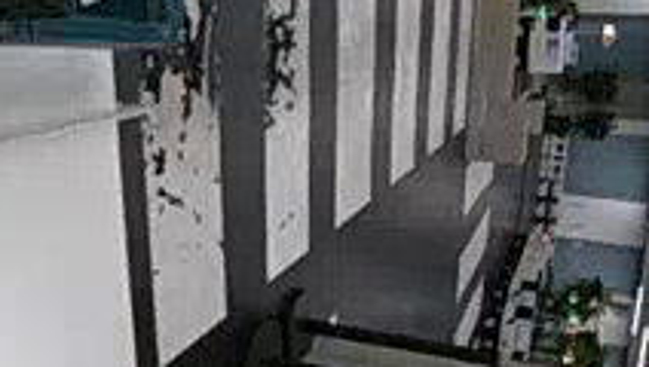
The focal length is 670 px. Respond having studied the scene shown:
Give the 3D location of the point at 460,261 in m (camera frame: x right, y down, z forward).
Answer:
(1.458, 0.840, 7.086)

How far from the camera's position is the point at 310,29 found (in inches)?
110.12

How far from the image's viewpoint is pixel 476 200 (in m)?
7.65

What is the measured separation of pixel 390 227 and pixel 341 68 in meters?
1.45

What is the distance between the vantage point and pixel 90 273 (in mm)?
559

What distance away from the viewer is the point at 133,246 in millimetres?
1824

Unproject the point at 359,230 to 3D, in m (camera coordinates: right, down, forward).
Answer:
(0.198, 0.268, 3.717)

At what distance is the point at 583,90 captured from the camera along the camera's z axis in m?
13.95

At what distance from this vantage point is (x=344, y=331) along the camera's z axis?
9.410 feet

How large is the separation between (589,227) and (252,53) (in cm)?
1379.0

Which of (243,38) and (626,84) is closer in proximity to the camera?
(243,38)

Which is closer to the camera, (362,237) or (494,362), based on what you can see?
(494,362)

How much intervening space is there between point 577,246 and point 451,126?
404.12 inches

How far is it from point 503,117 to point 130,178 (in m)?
5.95

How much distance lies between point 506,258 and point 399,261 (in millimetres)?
7699

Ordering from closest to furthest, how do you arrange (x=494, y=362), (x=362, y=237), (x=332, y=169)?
(x=494, y=362)
(x=332, y=169)
(x=362, y=237)

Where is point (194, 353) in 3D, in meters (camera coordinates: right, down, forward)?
(-0.431, 0.566, 2.182)

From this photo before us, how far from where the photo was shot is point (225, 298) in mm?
2339

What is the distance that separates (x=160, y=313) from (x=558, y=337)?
9485 millimetres

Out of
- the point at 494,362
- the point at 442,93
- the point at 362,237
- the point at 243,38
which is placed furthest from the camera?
the point at 442,93

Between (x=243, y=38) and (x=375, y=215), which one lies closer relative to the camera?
(x=243, y=38)

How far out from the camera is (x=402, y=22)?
4034mm

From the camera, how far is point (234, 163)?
2.31 metres
